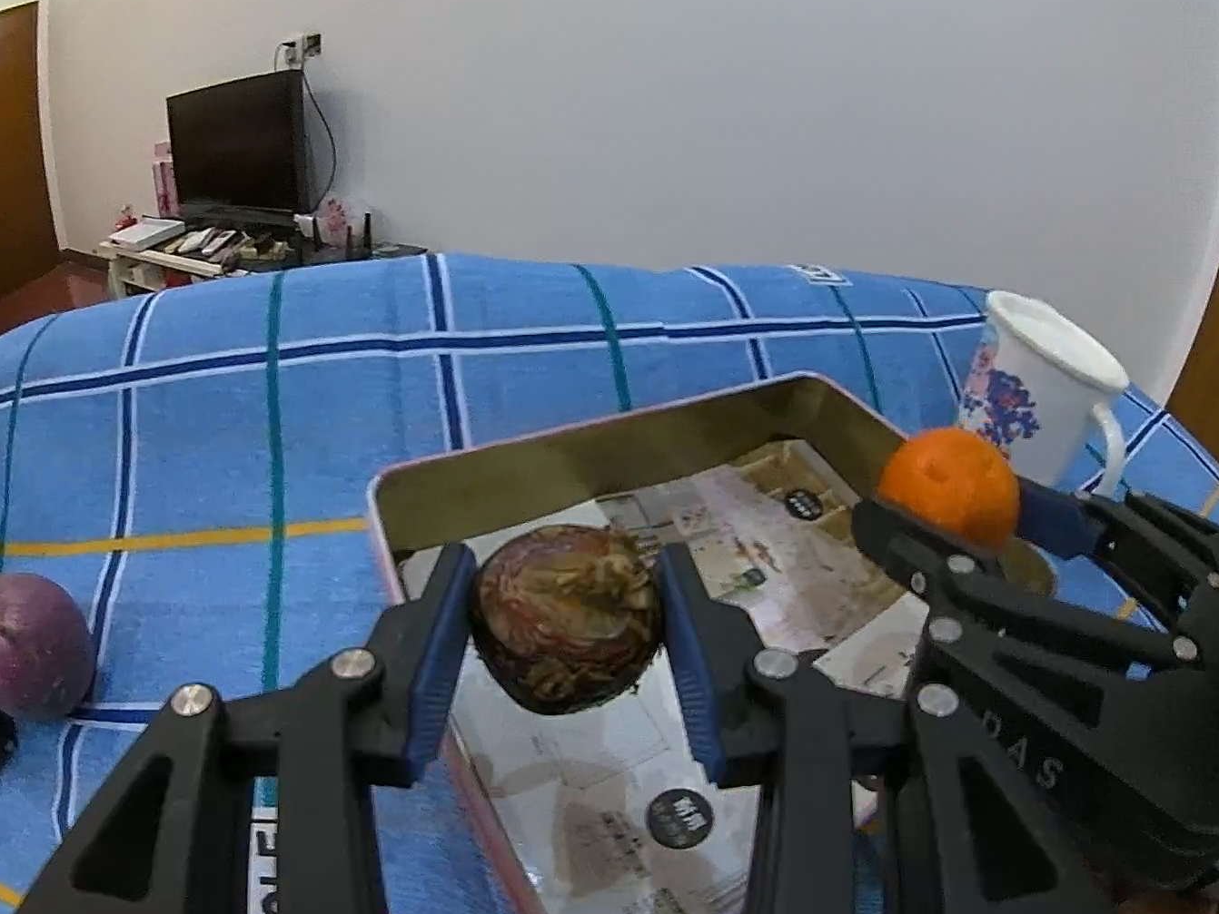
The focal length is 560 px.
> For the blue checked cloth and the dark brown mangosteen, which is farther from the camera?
The blue checked cloth.
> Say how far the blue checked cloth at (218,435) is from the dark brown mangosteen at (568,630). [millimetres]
188 millimetres.
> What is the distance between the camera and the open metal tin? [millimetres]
199 millimetres.
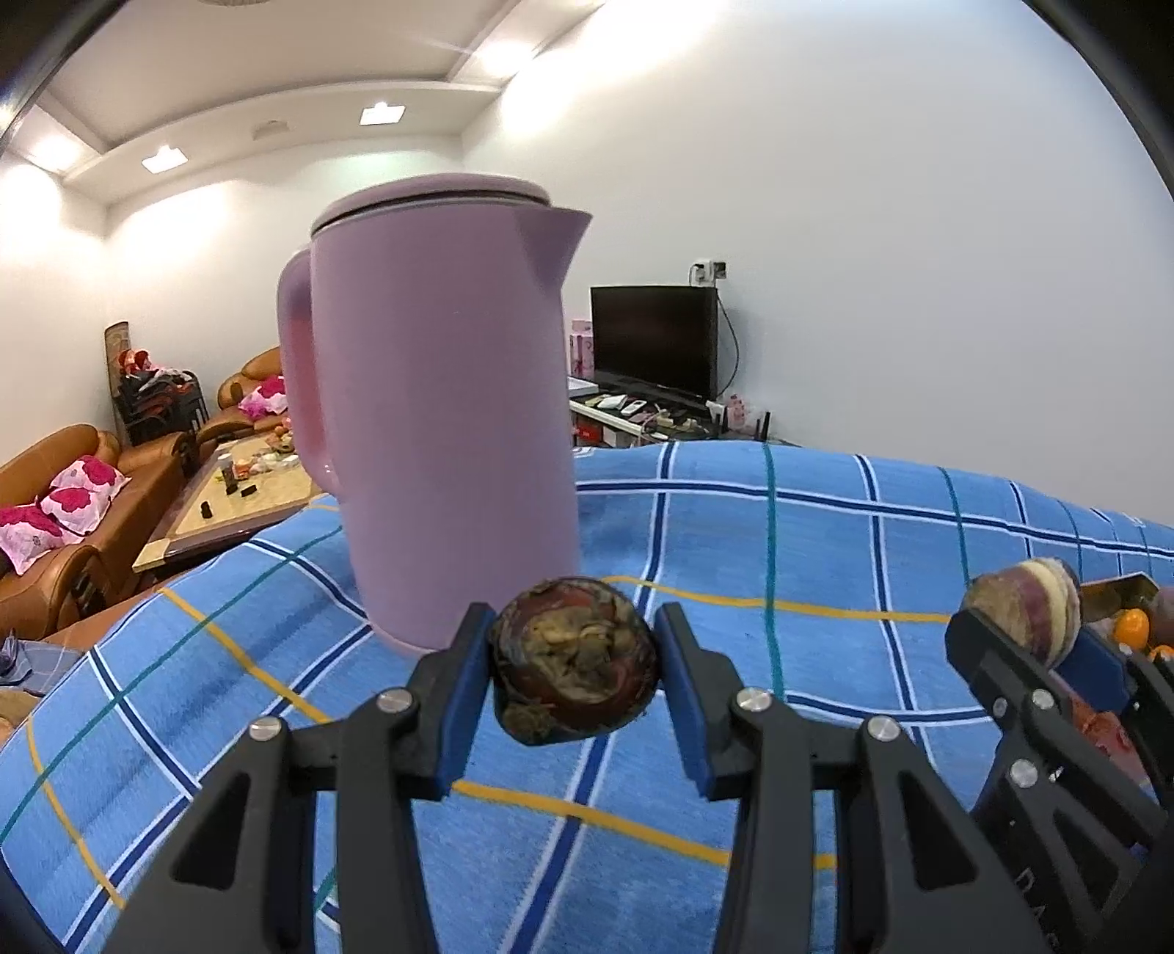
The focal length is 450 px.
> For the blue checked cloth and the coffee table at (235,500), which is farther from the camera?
The coffee table.
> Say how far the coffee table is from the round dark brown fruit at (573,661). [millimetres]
1608 millimetres.
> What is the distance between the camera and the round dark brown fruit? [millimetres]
96 millimetres.
